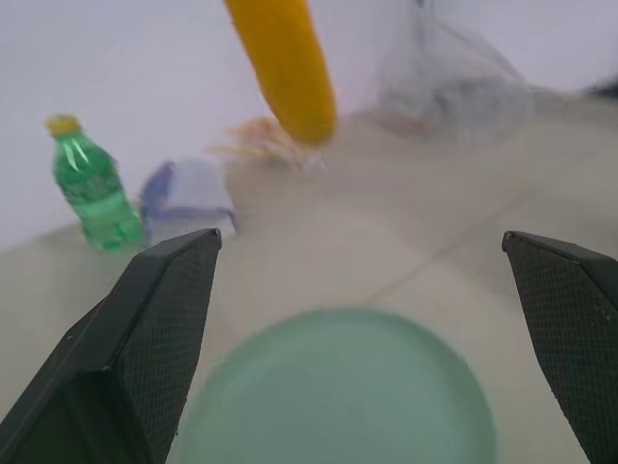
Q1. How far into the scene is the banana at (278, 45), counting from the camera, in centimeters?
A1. 20.1 cm

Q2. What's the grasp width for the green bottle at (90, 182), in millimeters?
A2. 66 mm

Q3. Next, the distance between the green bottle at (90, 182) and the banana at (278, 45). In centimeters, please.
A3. 38.5 cm

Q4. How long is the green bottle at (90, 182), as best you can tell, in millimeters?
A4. 169 mm

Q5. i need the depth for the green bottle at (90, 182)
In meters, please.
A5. 0.490 m

